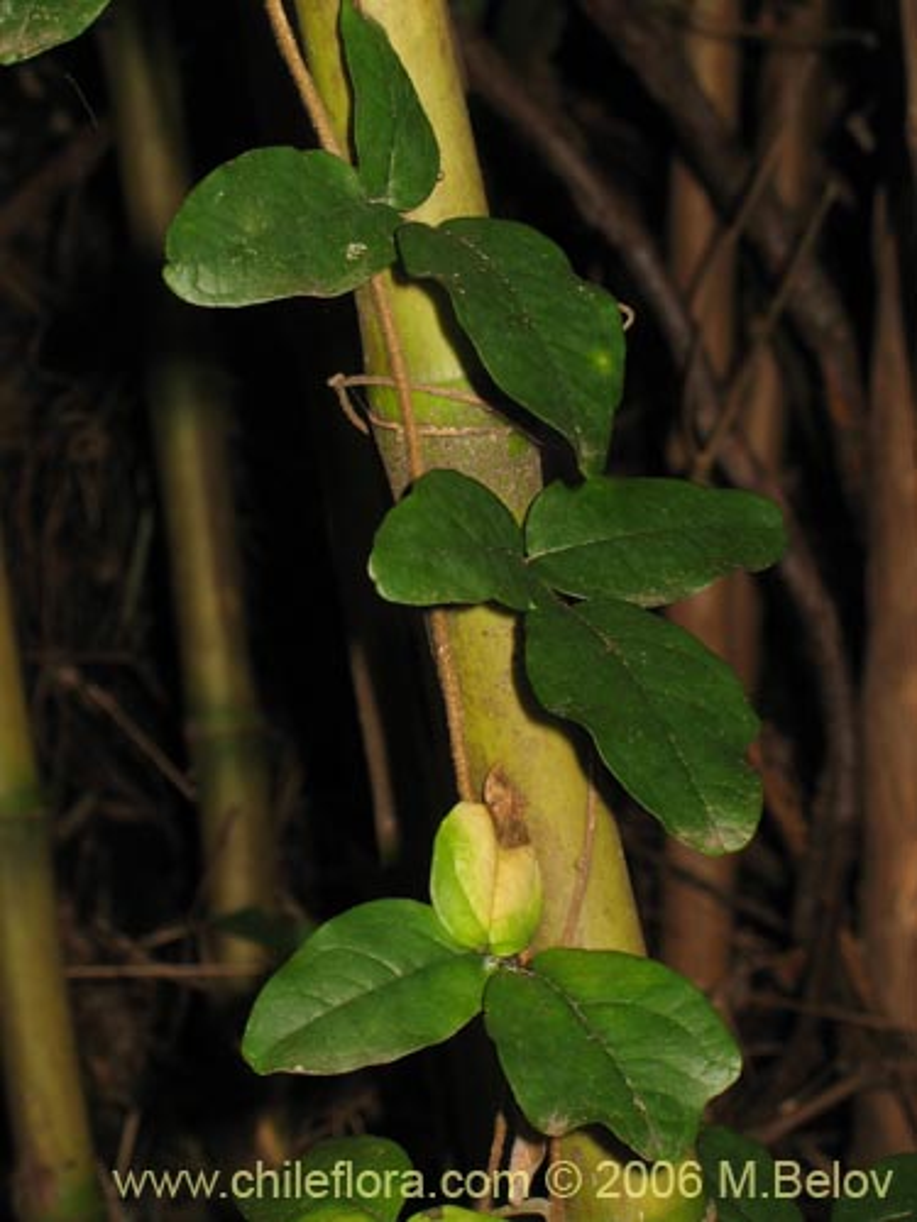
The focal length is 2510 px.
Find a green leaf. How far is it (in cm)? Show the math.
Pixel: (610, 1047)
Endpoints: (485, 995), (720, 1091)
Apparent size = sqrt((720 - 485)^2 + (1091 - 995)^2) = 254 px
Physical size ≈ 4.3 cm
Depth = focal length * physical size / apparent size = 2510 * 4.3 / 254 = 42.5 cm
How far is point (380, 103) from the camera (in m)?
0.420
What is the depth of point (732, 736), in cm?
43.1
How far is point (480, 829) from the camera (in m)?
0.444
